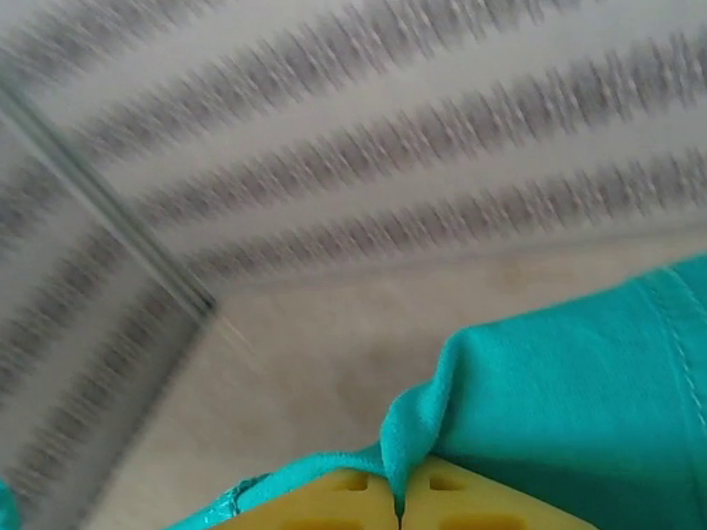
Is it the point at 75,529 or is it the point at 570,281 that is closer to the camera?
the point at 570,281

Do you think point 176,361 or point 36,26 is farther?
point 176,361

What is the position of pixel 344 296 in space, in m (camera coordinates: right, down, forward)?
(-0.013, 0.049, 0.876)

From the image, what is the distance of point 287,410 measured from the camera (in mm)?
752

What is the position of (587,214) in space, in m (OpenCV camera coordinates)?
(0.291, -0.063, 0.673)

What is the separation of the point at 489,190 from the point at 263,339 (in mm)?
431

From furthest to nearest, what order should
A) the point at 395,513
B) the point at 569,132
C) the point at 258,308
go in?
1. the point at 258,308
2. the point at 569,132
3. the point at 395,513

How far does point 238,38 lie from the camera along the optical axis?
2.178 ft

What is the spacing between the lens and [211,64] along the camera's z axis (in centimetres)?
70.2

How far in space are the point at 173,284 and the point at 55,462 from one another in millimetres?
343

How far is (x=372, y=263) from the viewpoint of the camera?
2.839 ft

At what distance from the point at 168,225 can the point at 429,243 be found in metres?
0.45

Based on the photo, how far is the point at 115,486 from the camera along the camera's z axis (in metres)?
0.81

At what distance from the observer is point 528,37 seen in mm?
551

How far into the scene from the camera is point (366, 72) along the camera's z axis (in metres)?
0.64

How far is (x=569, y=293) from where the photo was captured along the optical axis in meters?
0.66

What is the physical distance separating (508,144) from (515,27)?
0.451ft

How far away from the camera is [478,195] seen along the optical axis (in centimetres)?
71.0

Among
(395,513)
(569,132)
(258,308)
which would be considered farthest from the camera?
(258,308)

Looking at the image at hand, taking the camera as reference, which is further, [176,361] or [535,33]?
[176,361]

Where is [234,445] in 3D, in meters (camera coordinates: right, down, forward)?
(-0.160, 0.244, 0.755)

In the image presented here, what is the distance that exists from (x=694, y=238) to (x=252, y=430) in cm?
61.0

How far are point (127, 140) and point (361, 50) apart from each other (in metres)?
0.41
